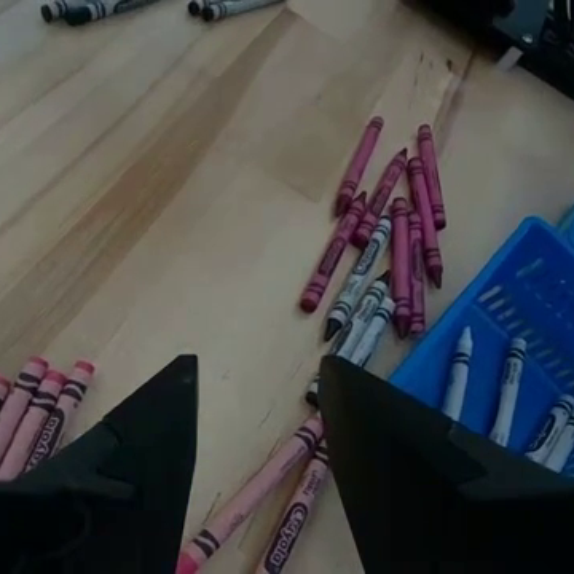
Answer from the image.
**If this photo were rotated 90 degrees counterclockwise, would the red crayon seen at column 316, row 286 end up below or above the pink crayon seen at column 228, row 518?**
Above.

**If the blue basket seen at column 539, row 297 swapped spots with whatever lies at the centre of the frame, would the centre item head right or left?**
Right.

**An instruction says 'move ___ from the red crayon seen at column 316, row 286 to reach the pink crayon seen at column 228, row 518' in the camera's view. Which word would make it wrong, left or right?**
Right.

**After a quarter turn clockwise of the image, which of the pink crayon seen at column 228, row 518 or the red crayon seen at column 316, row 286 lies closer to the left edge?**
The pink crayon.

